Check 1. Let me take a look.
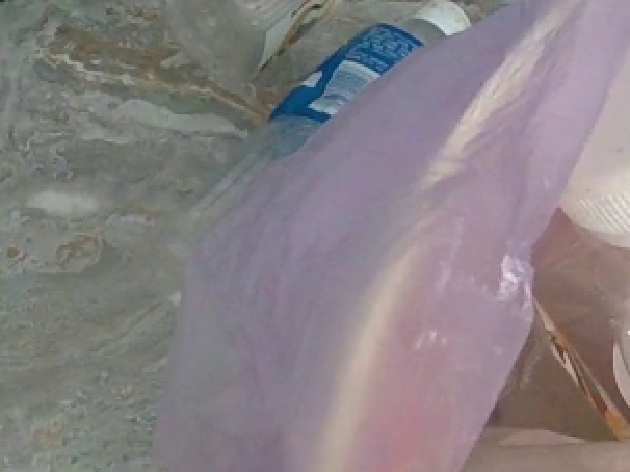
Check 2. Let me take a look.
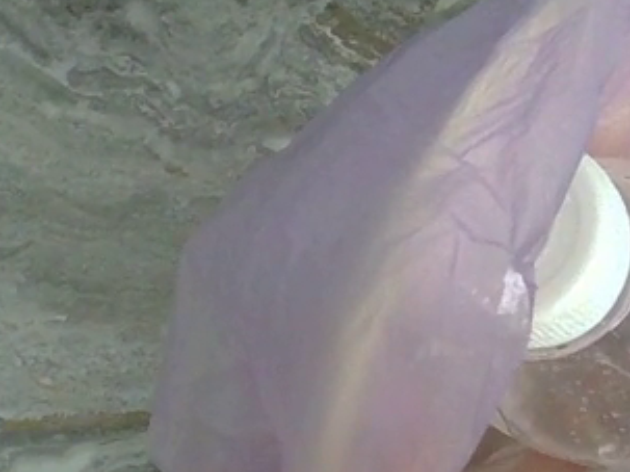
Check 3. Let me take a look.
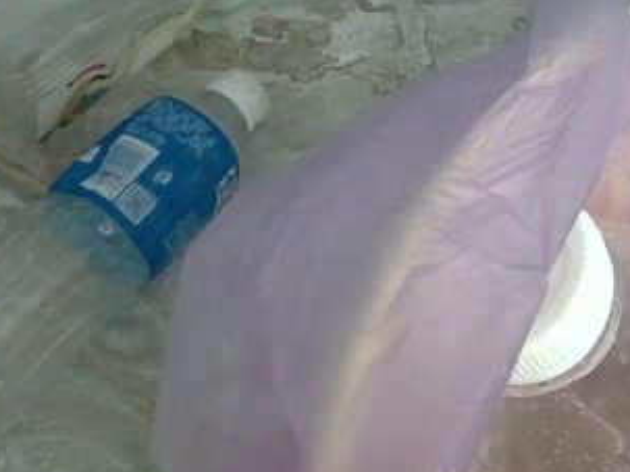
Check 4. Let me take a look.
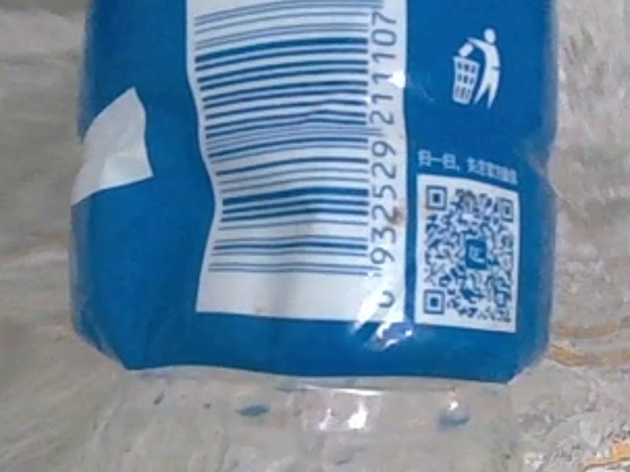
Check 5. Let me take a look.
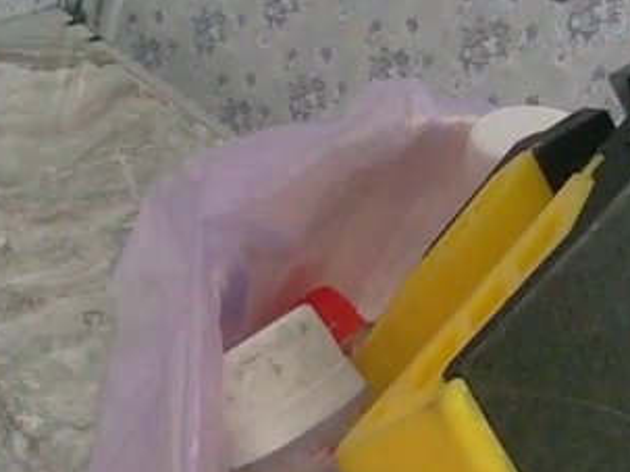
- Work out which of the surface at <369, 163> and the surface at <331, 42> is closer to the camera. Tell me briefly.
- The surface at <369, 163>, it seems.
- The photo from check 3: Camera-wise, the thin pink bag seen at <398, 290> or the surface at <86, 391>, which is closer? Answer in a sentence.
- The thin pink bag seen at <398, 290> is nearer.
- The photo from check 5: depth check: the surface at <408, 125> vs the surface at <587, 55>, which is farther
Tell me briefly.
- The surface at <587, 55>, I'd say.
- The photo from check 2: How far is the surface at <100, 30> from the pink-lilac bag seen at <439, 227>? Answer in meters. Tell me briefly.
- About 0.375 meters apart.
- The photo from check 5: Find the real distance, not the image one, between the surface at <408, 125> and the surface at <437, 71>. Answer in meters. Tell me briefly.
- Around 0.474 meters.
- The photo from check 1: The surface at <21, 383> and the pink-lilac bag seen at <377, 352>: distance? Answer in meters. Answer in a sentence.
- It's about 0.320 meters.
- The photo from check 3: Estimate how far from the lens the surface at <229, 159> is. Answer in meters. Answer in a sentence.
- It's roughly 0.377 meters from the lens.
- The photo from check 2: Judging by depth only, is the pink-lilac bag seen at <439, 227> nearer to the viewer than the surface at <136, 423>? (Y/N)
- Y
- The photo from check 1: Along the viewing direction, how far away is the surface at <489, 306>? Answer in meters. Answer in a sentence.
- The depth is 0.078 meters.
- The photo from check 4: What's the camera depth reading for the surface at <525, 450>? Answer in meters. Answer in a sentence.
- Its depth is about 0.193 meters.
